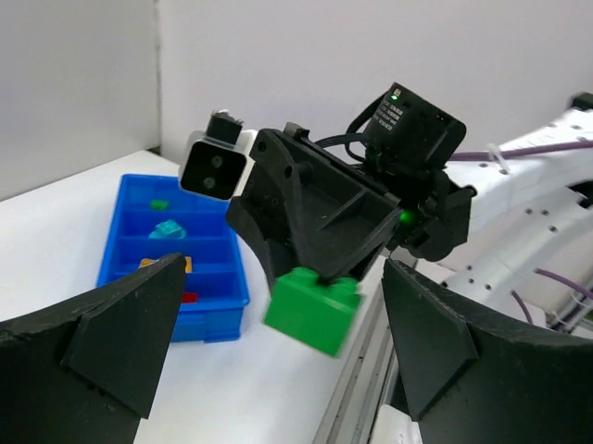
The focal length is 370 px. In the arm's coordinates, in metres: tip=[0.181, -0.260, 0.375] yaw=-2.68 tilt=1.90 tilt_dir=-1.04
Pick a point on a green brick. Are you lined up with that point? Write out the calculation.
Green brick: at (316, 314)
Spot straight below the gripper: below the picture
Offset right in the picture ≈ 0.014 m
Offset up in the picture ≈ -0.021 m (measured in the arm's xy plane; from this camera angle, the point appears above the landing spot)
Picture right, in the arm's axes = (cos(yaw), sin(yaw)) = (cos(-2.68), sin(-2.68)) = (-0.895, -0.445)
Picture up, in the arm's axes = (-sin(yaw), cos(yaw)) = (0.445, -0.895)
Move = offset right × picture right + offset up × picture up = 0.014 × (-0.895, -0.445) + (-0.021) × (0.445, -0.895) = (-0.022, 0.013) m
New position = tip + move = (0.181, -0.260) + (-0.022, 0.013) = (0.159, -0.247) m
Distance to move = √((-0.022)² + 0.013²) = 0.026 m
Lined up (within 0.02 m)? 0.026 ≥ 0.02, so no
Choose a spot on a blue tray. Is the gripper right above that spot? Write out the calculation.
Blue tray: at (210, 319)
Spot straight below the gripper: below the picture
Offset right in the picture ≈ -0.053 m
Offset up in the picture ≈ 0.239 m
Picture right, in the arm's axes = (cos(yaw), sin(yaw)) = (cos(-2.68), sin(-2.68)) = (-0.895, -0.445)
Picture up, in the arm's axes = (-sin(yaw), cos(yaw)) = (0.445, -0.895)
Move = offset right × picture right + offset up × picture up = -0.053 × (-0.895, -0.445) + 0.239 × (0.445, -0.895) = (0.154, -0.190) m
New position = tip + move = (0.181, -0.260) + (0.154, -0.190) = (0.335, -0.450) m
Distance to move = √(0.154² + (-0.190)²) = 0.245 m
Lined up (within 0.02 m)? 0.245 ≥ 0.02, so no
